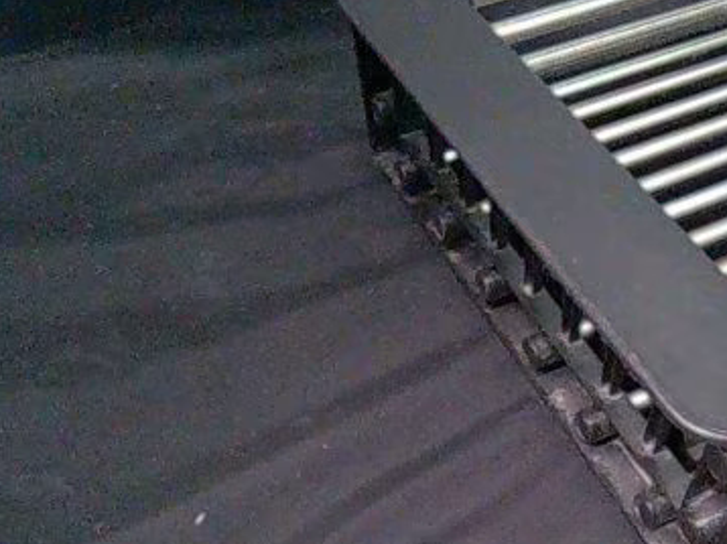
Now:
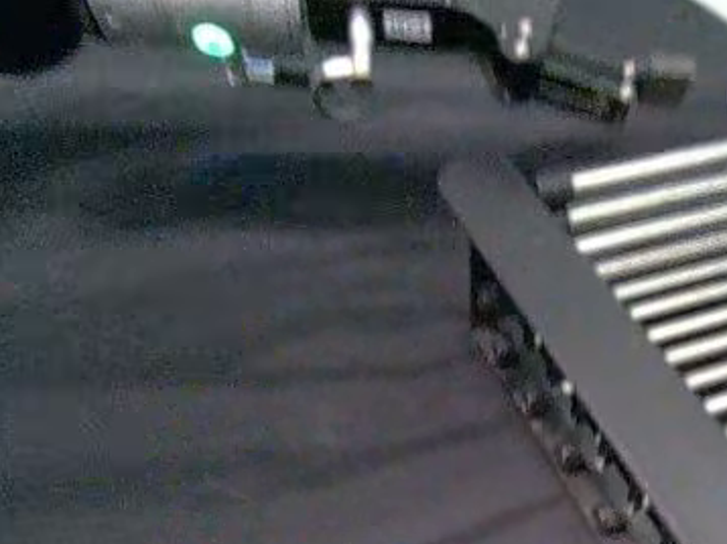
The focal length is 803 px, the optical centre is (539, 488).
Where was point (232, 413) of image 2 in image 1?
[92, 268]
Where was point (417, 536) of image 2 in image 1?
[321, 393]
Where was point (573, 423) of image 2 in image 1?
[496, 246]
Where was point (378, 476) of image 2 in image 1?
[272, 327]
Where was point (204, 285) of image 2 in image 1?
[46, 121]
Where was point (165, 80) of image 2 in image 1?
out of view
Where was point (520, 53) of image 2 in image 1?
out of view
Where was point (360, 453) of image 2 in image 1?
[249, 303]
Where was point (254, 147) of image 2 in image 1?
out of view
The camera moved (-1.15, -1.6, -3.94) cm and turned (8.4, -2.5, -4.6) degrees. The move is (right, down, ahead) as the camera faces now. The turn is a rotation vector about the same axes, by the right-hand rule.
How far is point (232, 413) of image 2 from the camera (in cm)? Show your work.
In image 1: (92, 268)
Lens distortion: small
Corrected for the turn = (92, 268) rotated by (-8.4, 2.5, 4.6) degrees = (163, 362)
Shift in x = 163 − 232 = -69 px
Pixels from centre = 163 − 539 = -376 px
Depth = (focal length × move right − pixels from centre × move ahead) ÷ shift = (803 × (-1.15) − (-376) × (-3.94)) ÷ (-69) = (-923.45 − 1481.44) ÷ (-69) = -2404.89 ÷ (-69) = 34.9 cm
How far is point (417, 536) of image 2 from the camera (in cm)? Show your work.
In image 1: (321, 393)
Lens distortion: small
Corrected for the turn = (321, 393) rotated by (-8.4, 2.5, 4.6) degrees = (363, 496)
Shift in x = 363 − 417 = -54 px
Pixels from centre = 363 − 539 = -176 px
Depth = (focal length × move right − pixels from centre × move ahead) ÷ shift = (803 × (-1.15) − (-176) × (-3.94)) ÷ (-54) = (-923.45 − 693.44) ÷ (-54) = -1616.89 ÷ (-54) = 29.9 cm
